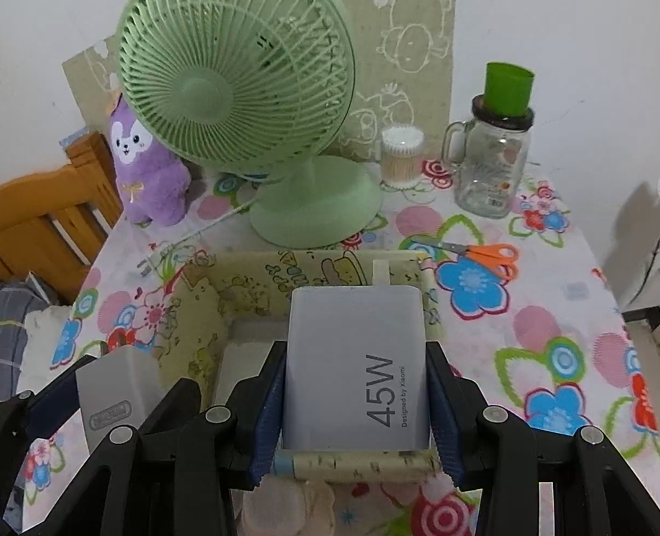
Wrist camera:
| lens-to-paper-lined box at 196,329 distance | 26.0 centimetres |
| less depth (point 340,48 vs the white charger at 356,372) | the white charger at 356,372 |
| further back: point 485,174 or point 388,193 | point 388,193 |
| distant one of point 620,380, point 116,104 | point 116,104 |
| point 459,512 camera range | 19.4 centimetres |
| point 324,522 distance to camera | 20.1 centimetres |
